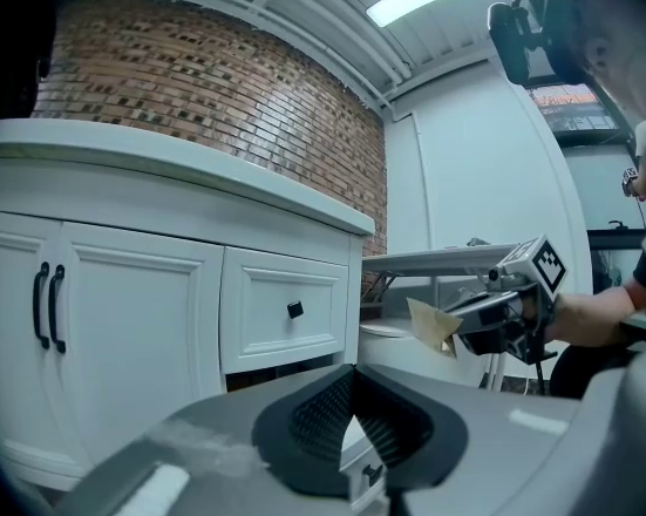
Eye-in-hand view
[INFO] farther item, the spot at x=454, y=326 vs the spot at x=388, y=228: The spot at x=388, y=228
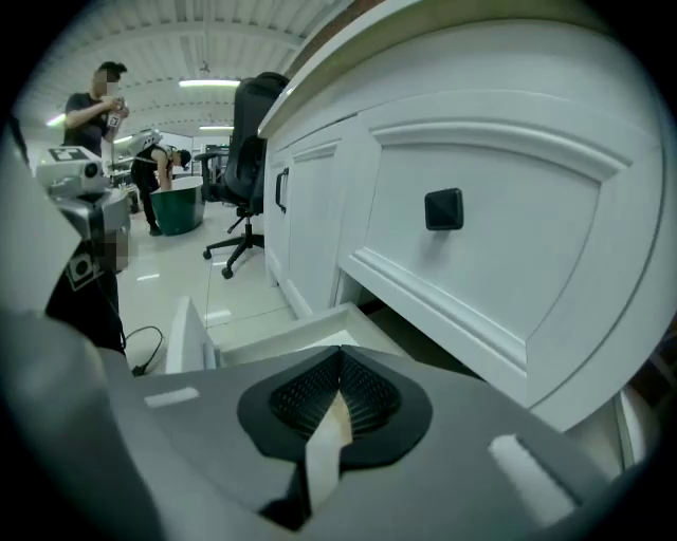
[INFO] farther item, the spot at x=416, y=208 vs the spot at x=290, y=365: The spot at x=416, y=208
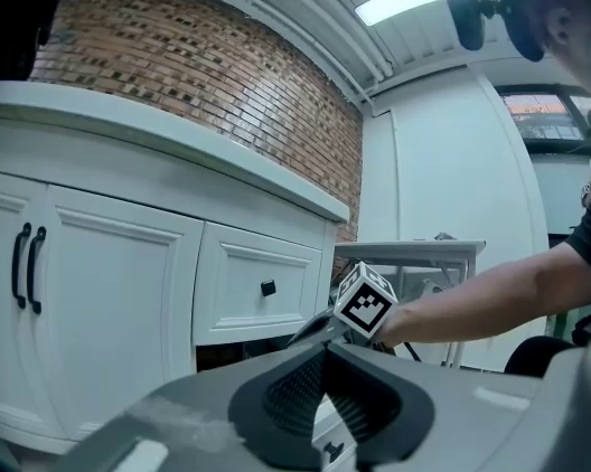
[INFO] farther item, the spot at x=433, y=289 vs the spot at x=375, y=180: The spot at x=375, y=180
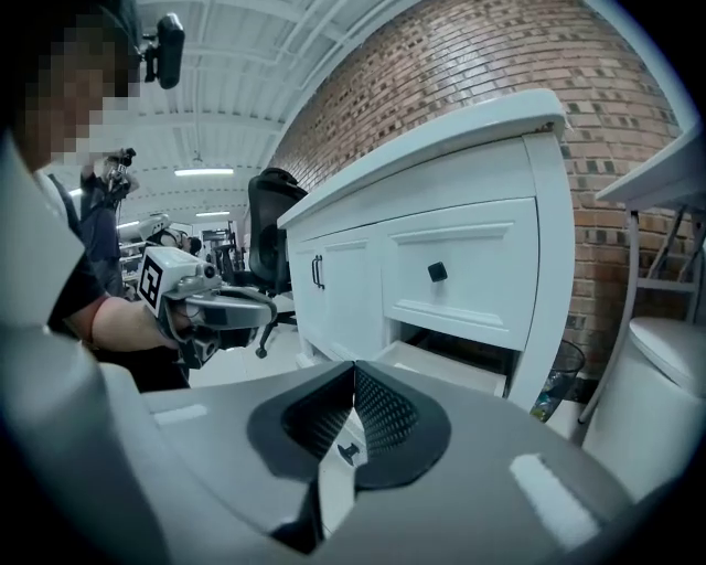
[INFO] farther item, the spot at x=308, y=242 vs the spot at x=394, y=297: The spot at x=308, y=242
